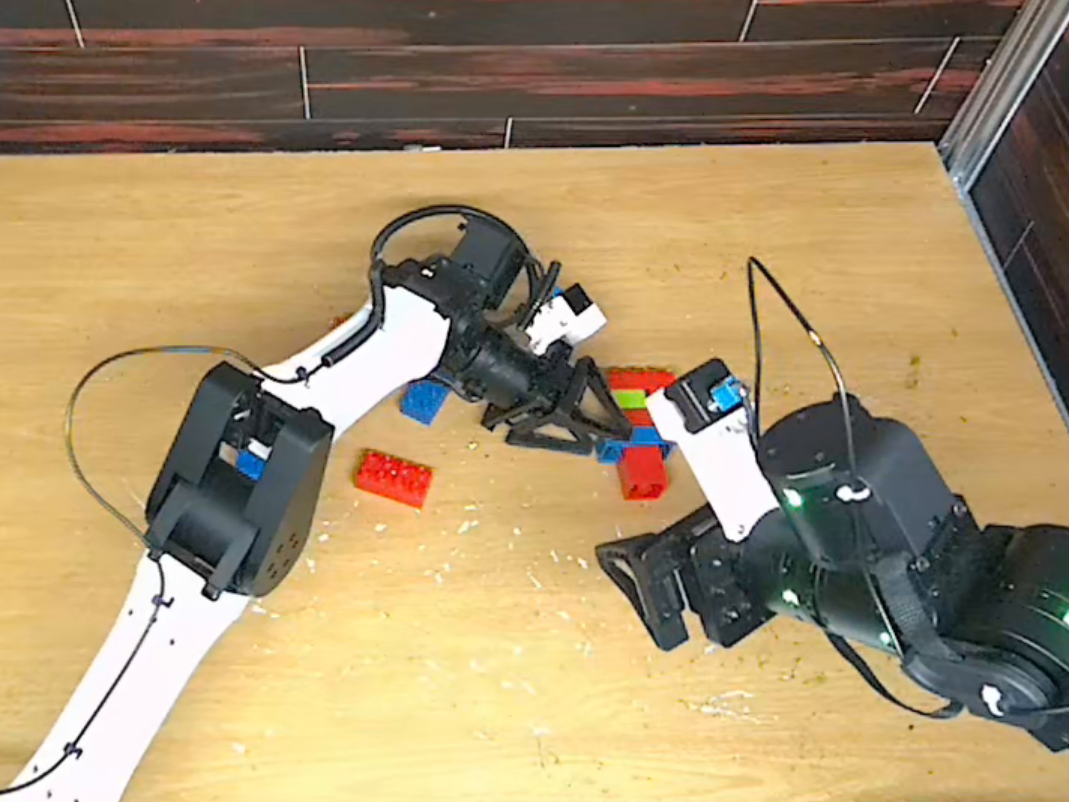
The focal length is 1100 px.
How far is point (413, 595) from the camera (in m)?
0.921
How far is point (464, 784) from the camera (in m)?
0.830
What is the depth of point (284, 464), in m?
0.673
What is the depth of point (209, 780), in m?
0.831
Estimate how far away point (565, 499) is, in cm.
98.1
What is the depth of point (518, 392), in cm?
93.5
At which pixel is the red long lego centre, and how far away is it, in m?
(380, 473), 0.967 m
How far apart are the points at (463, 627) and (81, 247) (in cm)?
56.4
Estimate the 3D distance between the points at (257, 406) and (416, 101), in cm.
56.6
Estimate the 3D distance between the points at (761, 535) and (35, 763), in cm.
45.5
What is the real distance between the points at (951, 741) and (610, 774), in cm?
26.7
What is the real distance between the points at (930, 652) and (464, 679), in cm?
45.7
